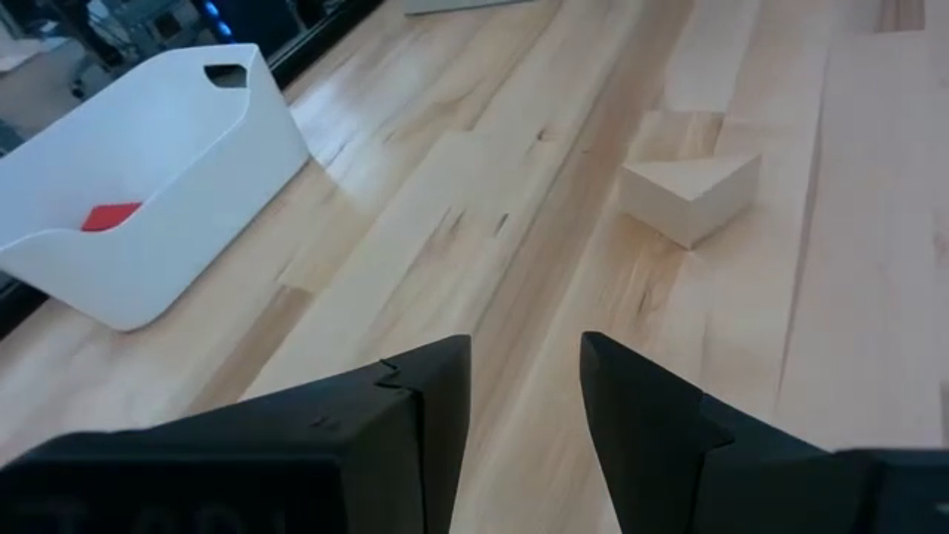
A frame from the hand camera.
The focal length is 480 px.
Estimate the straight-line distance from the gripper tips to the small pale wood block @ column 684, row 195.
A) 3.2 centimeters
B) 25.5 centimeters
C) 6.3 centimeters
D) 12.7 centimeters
D)

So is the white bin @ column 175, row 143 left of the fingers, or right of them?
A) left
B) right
A)

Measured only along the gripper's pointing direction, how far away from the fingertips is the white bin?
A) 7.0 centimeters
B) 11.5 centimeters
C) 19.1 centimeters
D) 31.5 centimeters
D)

